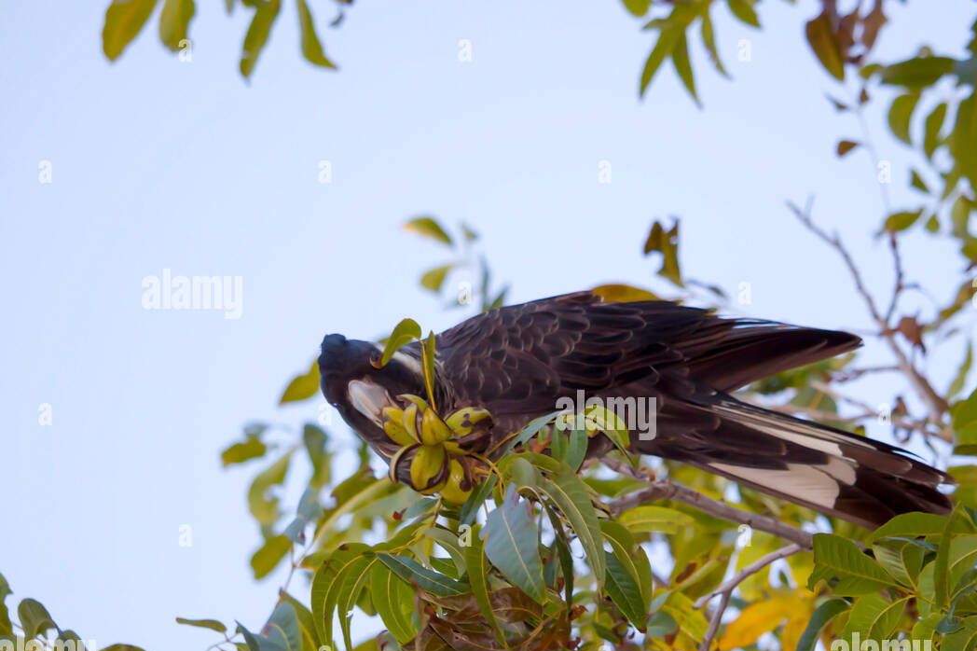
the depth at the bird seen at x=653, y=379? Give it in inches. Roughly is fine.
48 in
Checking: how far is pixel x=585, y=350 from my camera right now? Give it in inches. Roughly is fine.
48 in
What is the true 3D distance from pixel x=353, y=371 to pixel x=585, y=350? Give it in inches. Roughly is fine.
8 in
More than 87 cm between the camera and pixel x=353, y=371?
Yes
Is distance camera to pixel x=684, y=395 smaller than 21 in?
No
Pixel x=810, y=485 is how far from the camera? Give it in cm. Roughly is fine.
118 cm
